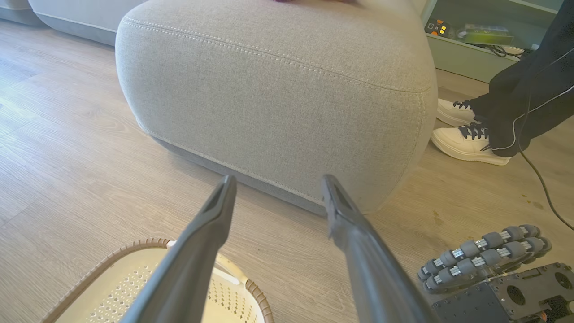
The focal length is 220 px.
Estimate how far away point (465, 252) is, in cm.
31.3
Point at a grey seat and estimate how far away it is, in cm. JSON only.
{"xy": [278, 89], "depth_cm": 30.0}
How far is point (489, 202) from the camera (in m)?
0.619
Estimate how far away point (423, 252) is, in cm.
48.6
